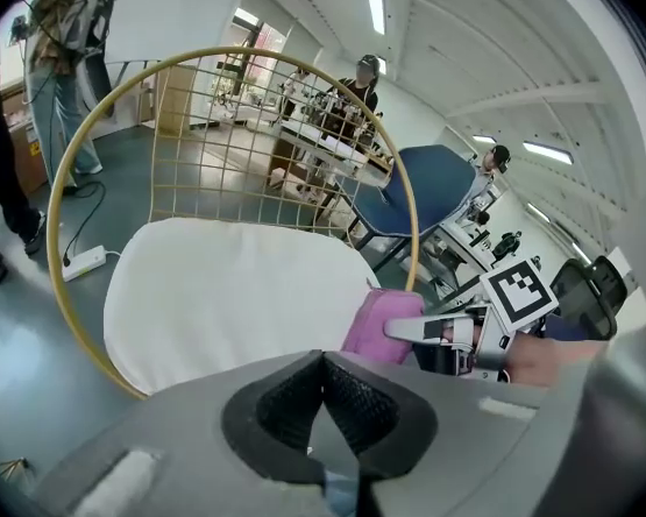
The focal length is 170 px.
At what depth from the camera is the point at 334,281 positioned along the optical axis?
314 millimetres

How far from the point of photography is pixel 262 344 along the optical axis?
0.648 feet

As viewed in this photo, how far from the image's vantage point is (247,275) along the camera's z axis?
25.1 cm

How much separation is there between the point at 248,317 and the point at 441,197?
873 millimetres

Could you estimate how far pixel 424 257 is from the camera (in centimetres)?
139.2

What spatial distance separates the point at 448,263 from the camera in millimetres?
1512

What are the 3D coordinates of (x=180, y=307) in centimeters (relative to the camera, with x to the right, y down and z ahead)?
(-16.8, 5.7, 17.0)

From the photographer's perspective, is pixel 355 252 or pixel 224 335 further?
pixel 355 252

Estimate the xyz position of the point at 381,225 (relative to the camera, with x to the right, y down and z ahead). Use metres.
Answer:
(0.219, -0.126, 0.643)

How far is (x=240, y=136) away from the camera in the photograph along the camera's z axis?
2.24 meters

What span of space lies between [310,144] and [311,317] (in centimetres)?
110.1

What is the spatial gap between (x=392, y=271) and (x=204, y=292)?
1.34m

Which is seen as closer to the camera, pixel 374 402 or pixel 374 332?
pixel 374 402

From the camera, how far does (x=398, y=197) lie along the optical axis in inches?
33.73

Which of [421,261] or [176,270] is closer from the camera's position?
[176,270]

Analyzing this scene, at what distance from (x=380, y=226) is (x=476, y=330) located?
53.3 cm

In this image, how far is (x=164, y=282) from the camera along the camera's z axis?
17.1 cm

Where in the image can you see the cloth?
[376, 324]
